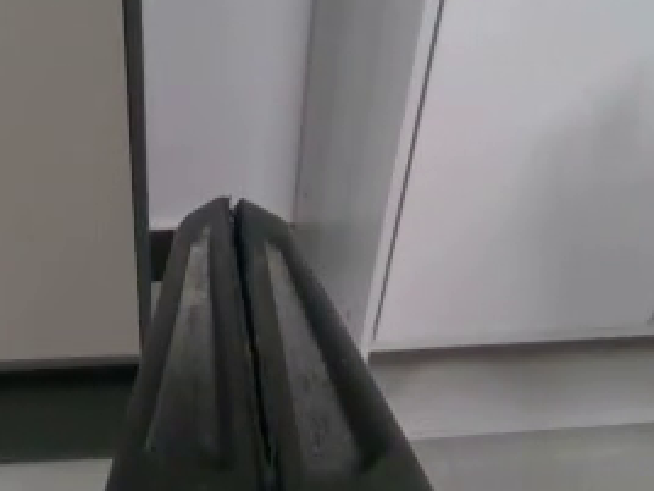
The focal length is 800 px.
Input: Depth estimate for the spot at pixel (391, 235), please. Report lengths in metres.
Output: ~0.584 metres
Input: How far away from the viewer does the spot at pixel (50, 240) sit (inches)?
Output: ~20.0 inches
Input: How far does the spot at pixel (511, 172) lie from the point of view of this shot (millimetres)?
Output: ~572 millimetres
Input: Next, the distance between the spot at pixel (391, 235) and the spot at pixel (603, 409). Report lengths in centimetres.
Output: ~30.2 centimetres
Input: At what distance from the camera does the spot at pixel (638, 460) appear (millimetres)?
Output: ~751 millimetres
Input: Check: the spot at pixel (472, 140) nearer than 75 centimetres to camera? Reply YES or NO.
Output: YES
